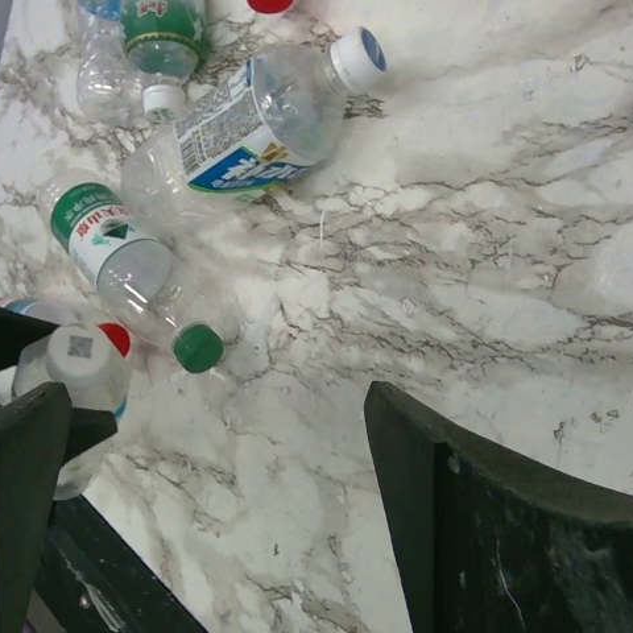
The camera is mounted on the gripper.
Q: Which should a helper touch first if told to work through the objects from left to right in this photo, the bottle at (253, 135) or the white cap at (354, 52)? Format: JSON
A: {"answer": "the bottle"}
Q: Gripper shoves the white cap at (354, 52) sideways, camera view: which way does it go, left or right? Format: JSON
A: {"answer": "right"}
